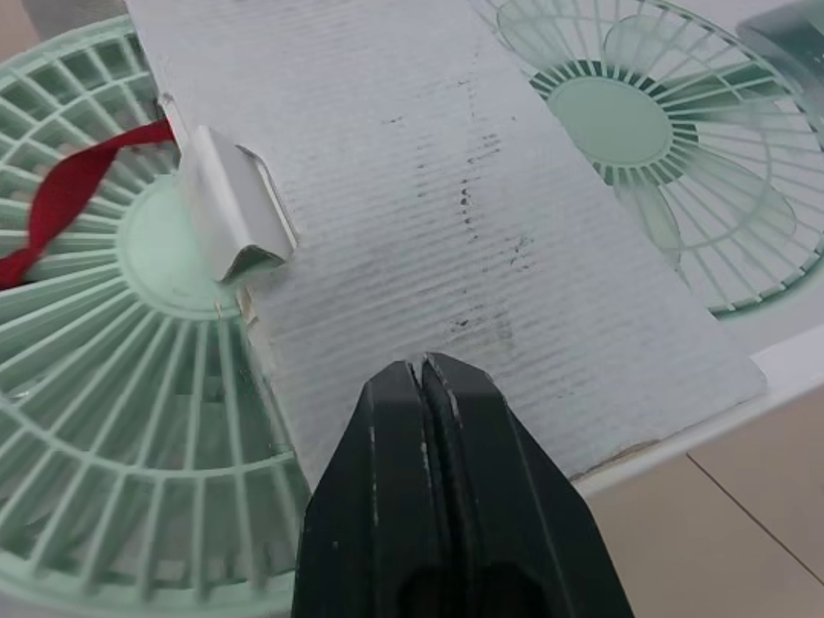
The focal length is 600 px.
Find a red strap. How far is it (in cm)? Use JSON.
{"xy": [64, 191], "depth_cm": 12.5}
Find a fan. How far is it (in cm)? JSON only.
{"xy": [84, 450], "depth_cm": 10.4}
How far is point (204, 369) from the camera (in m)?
0.11
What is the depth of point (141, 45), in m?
0.14
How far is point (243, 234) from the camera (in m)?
0.11
